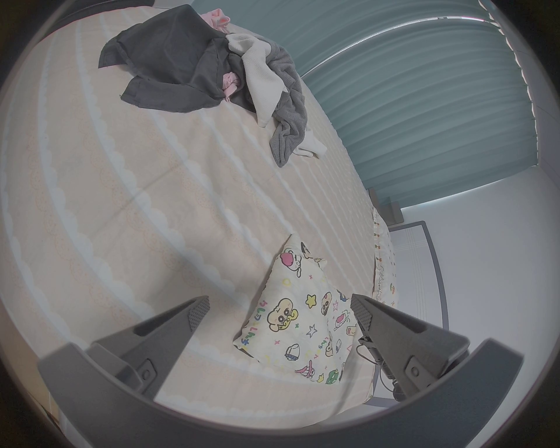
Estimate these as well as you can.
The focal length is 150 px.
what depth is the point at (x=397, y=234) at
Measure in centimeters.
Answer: approximately 123.0 centimeters
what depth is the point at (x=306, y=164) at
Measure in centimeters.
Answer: approximately 41.6 centimeters
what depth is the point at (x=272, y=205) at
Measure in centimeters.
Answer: approximately 27.1 centimeters
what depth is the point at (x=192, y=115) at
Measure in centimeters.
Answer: approximately 18.6 centimeters
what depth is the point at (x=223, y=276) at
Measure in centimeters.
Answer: approximately 17.6 centimeters
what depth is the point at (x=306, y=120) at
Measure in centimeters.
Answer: approximately 32.0 centimeters
